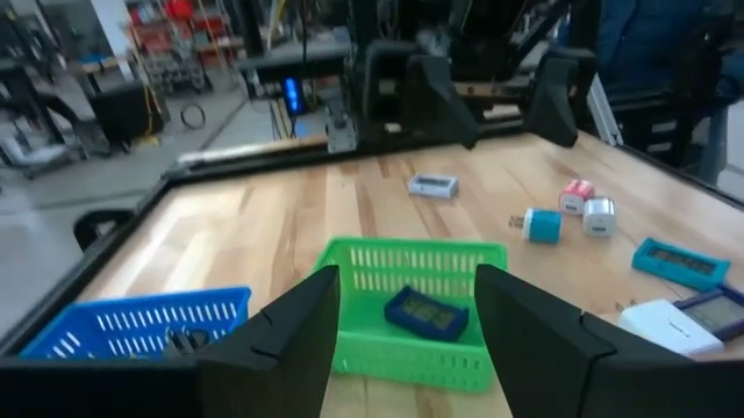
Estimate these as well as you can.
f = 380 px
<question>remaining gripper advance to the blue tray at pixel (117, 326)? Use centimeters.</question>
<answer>~15.5 centimeters</answer>
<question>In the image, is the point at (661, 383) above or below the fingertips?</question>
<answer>Below</answer>
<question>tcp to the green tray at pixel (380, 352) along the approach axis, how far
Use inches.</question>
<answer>~4.1 inches</answer>
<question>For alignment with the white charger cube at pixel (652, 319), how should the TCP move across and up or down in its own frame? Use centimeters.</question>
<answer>Right: 18.0 centimeters, down: 10.2 centimeters</answer>
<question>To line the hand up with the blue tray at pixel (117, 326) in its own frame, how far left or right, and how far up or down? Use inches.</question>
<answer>Left: 8.6 inches, down: 5.3 inches</answer>
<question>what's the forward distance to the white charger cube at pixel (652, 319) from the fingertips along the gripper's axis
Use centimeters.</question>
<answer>~12.0 centimeters</answer>
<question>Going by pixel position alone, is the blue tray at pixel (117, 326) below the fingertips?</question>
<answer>Yes</answer>
